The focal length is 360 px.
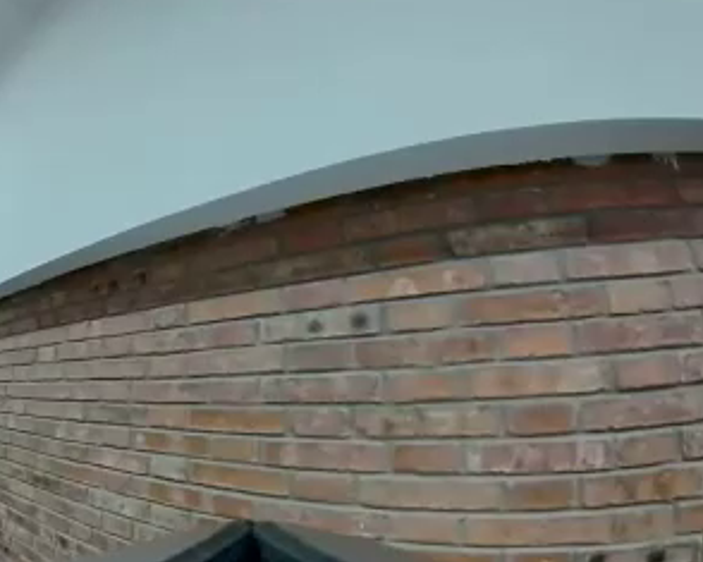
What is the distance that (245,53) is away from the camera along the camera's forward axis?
69.6 centimetres

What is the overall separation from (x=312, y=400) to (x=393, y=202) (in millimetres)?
393

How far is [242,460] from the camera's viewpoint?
62.0 centimetres

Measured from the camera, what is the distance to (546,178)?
2.063ft

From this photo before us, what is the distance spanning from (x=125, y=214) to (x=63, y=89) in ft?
2.454

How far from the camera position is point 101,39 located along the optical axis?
0.933 meters

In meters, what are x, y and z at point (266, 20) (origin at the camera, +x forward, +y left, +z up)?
(0.707, 0.153, 0.572)

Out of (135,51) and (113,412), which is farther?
(135,51)

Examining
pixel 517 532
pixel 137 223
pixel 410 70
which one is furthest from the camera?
pixel 137 223

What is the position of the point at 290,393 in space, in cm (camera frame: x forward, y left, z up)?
(63.6, 10.8, -20.7)

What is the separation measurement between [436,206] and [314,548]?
2.081 ft

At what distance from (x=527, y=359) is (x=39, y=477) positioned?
133.6 cm

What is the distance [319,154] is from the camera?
1.916 ft

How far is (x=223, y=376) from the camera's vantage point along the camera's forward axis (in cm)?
67.7

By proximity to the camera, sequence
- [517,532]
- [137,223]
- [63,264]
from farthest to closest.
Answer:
[63,264], [137,223], [517,532]

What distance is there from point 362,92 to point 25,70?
66.54 inches

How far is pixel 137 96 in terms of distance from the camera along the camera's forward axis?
2.536 ft

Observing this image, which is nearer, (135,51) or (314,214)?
(314,214)

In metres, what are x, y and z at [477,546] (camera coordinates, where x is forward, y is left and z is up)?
(0.492, -0.224, -0.409)

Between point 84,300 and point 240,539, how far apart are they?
1.057 m

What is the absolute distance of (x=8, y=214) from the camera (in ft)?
2.862

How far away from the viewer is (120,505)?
0.651 m
